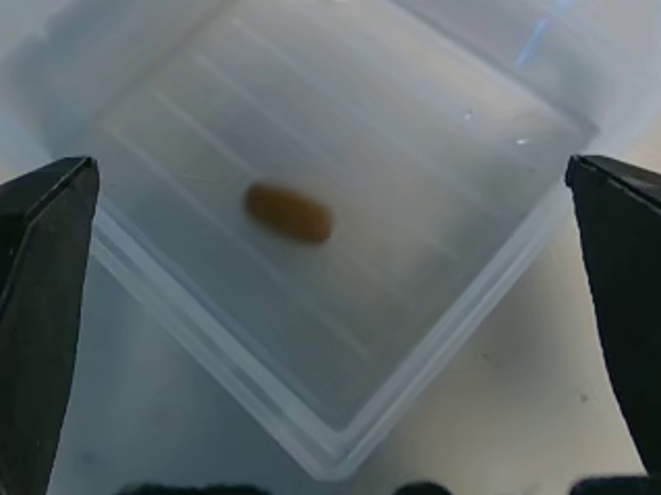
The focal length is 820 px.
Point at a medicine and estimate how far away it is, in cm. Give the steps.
Pixel: (289, 212)
Endpoints: (244, 197), (330, 228)
Size in pixels = sqrt((330 - 244)^2 + (228 - 197)^2) = 91 px
Real size ≈ 2.0 cm
Distance = focal length * real size / size in pixels = 820 * 2.0 / 91 = 18.0 cm
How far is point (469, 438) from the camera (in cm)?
14.3
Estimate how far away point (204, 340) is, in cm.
16.0
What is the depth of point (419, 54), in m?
0.19
